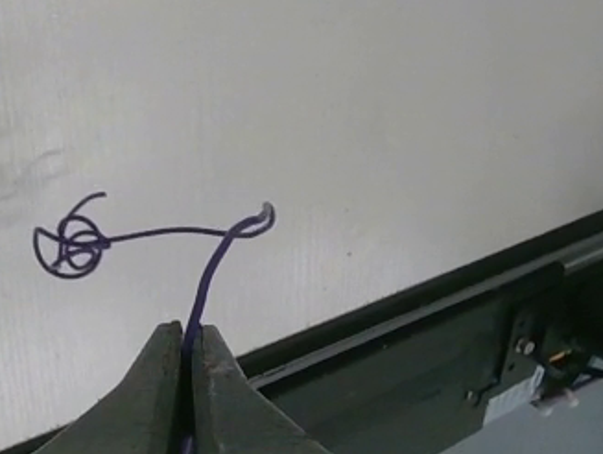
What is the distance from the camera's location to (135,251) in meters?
0.319

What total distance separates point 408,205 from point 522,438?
13.00 inches

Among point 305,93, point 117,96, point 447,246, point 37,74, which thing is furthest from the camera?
point 447,246

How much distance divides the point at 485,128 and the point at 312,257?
0.437 feet

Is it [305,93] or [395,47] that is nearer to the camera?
[305,93]

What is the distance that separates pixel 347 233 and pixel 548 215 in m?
0.190

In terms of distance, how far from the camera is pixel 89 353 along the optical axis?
12.82 inches

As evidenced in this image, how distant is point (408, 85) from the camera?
38.5cm

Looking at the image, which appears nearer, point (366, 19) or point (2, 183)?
point (2, 183)

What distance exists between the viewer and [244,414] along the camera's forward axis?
94 millimetres

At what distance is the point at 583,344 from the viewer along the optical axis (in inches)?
23.28

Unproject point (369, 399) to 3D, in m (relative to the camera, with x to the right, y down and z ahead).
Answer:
(0.044, 0.113, 0.482)

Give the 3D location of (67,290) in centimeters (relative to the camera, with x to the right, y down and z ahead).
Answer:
(-10.2, 2.8, 30.4)

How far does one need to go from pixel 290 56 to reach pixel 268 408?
0.253 meters

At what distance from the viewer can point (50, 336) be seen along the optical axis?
308mm

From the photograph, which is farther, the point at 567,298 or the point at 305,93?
the point at 567,298

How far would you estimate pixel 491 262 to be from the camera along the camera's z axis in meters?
0.511

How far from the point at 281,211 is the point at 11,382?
0.153 m

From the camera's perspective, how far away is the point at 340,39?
1.130 feet

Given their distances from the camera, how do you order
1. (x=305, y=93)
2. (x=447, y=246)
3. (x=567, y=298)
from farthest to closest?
(x=567, y=298) → (x=447, y=246) → (x=305, y=93)

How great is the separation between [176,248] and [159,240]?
0.011m

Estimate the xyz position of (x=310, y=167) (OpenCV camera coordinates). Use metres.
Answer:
(0.004, -0.029, 0.366)

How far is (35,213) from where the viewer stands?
28.0cm
